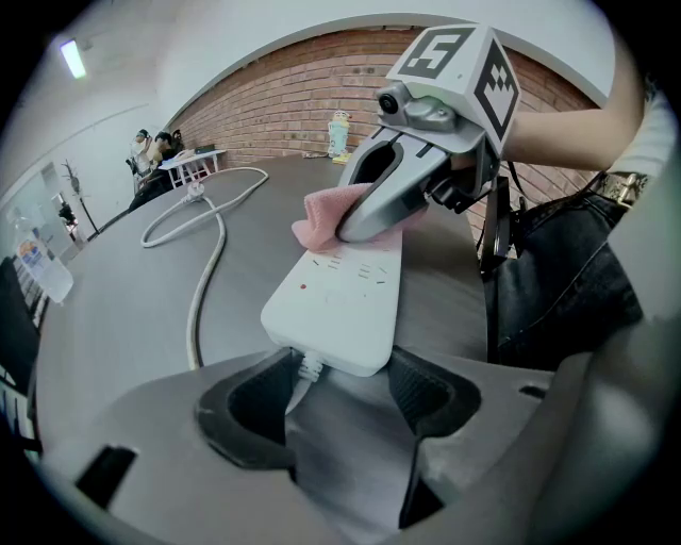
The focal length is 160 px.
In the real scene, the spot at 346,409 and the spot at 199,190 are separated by 446 millimeters, point to point.
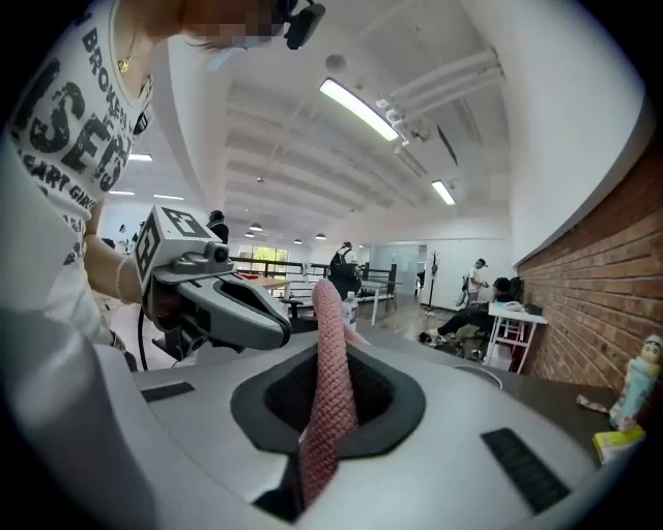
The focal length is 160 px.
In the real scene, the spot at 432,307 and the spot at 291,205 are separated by 6175 millimeters, point to point.
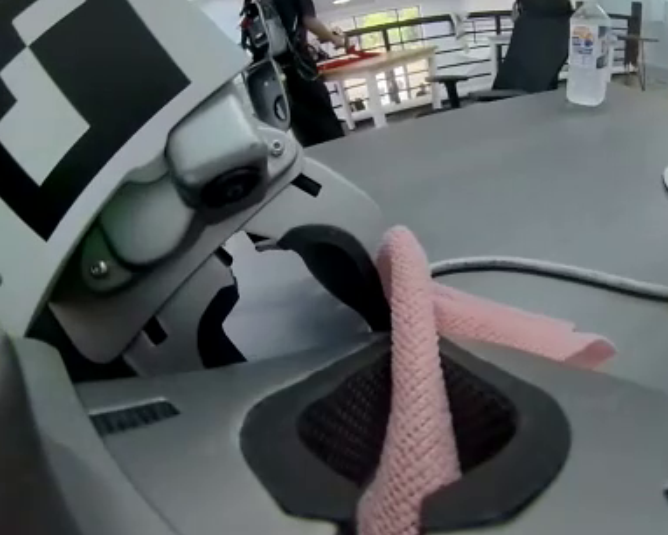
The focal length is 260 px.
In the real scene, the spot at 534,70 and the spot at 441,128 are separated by 980 millimeters, point to point.
